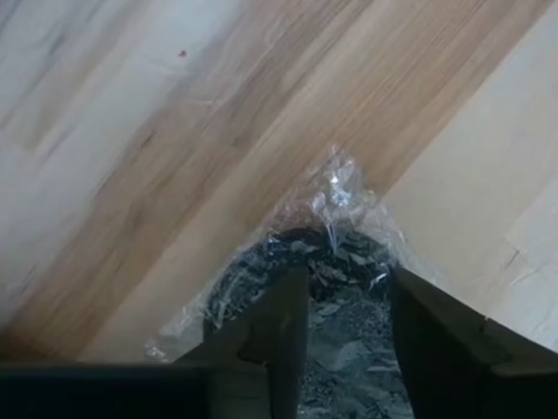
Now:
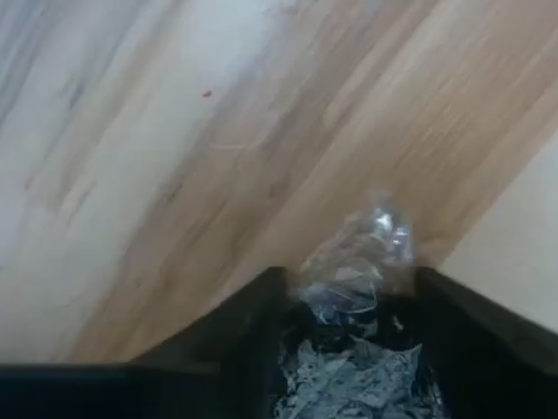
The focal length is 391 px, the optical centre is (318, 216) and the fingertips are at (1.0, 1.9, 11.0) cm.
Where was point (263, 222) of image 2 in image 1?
[228, 166]
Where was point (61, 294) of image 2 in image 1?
[33, 227]
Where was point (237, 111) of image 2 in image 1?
[208, 71]
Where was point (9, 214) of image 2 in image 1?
out of view
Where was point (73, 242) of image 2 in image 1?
[49, 179]
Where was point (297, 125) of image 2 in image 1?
[260, 87]
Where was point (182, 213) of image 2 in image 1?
[154, 157]
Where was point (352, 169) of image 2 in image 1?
[305, 126]
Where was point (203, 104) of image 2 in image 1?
[178, 62]
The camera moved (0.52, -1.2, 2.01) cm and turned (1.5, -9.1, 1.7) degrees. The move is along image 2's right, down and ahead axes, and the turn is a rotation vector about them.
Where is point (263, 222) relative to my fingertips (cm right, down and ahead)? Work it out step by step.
Match in image 1: (228, 166)
Lens distortion: small
Without the rotation = (228, 166) rotated by (-1.5, 9.1, -1.7) degrees = (291, 179)
Parallax in y = 179 − 222 = -43 px
Pixels from centre = 179 − 216 = -37 px
Depth = (focal length × move down − pixels from centre × move ahead) / parallax = (391 × (-1.2) − (-37) × 2.01) / (-43) = (-469.2 − (-74.37)) / (-43) = -394.83 / (-43) = 9.2 cm
Right of the camera = (x − centre x) × depth / focal length = (263 − 318) × 9.2 / 391 = -1.3 cm
Down from the camera = (y − centre y) × depth / focal length = (222 − 216) × 9.2 / 391 = 0.1 cm
Offset = (right, down, depth) − fingertips = (-1.3, 0.1, 9.2) − (1.0, 1.9, 11.0) = (-2.3, -1.8, -1.8) cm
If I closed now, would that point be between the fingertips? no
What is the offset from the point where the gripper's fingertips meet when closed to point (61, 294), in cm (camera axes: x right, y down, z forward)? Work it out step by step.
Match in image 1: (33, 227)
Lens distortion: small
Without the rotation = (33, 227) rotated by (-1.5, 9.1, -1.7) degrees = (119, 243)
Parallax in x = 119 − 61 = 58 px
Pixels from centre = 119 − 318 = -199 px
Depth = (focal length × move right − pixels from centre × move ahead) / parallax = (391 × 0.52 − (-199) × 2.01) / 58 = (203.32 − (-399.99)) / 58 = 603.31 / 58 = 10.4 cm
Right of the camera = (x − centre x) × depth / focal length = (61 − 318) × 10.4 / 391 = -6.8 cm
Down from the camera = (y − centre y) × depth / focal length = (294 − 216) × 10.4 / 391 = 2.1 cm
Offset = (right, down, depth) − fingertips = (-6.8, 2.1, 10.4) − (1.0, 1.9, 11.0) = (-7.8, 0.2, -0.6) cm
If I closed now, would that point be between the fingertips? no
